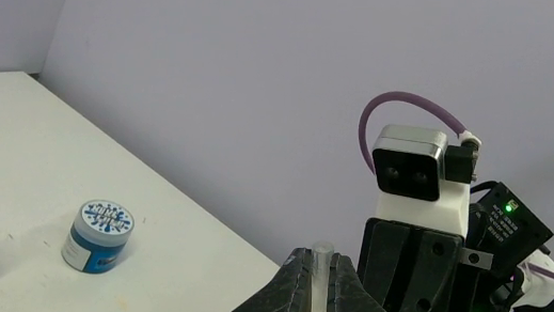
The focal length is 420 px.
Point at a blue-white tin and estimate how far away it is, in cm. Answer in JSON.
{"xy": [101, 228], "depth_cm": 49.3}
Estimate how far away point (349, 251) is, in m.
0.79
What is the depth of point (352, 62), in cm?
66.5
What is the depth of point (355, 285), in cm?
11.0
